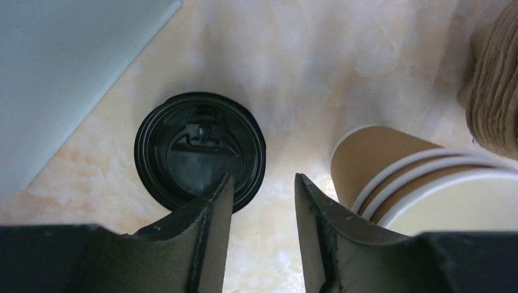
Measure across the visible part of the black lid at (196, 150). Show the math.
True span ~ 9.2 cm
Endpoints: (134, 149), (265, 153)
Span in the image = sqrt((265 - 134)**2 + (153 - 149)**2) = 131 px
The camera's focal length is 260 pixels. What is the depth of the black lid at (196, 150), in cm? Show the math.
Distance from the camera = focal length * true span / span in the image = 260 * 9.2 / 131 = 18.3 cm
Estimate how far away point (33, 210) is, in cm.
23.8
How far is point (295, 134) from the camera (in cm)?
21.6
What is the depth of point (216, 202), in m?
0.099
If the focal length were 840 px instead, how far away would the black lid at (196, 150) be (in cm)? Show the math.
Distance from the camera = focal length * true span / span in the image = 840 * 9.2 / 131 = 59.0 cm
